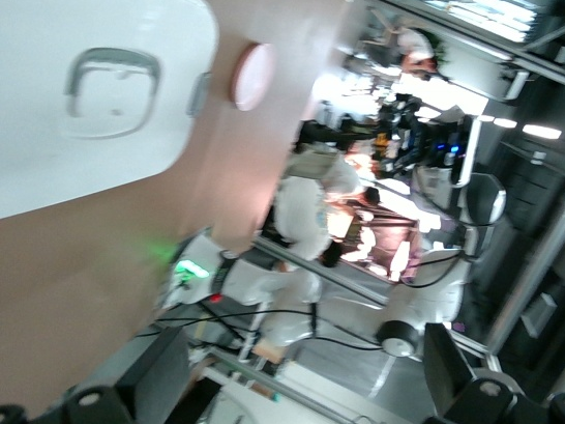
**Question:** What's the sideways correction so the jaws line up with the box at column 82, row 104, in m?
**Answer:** The sideways correction needed to align the end effector with the box at column 82, row 104 is 0.224 meters left.

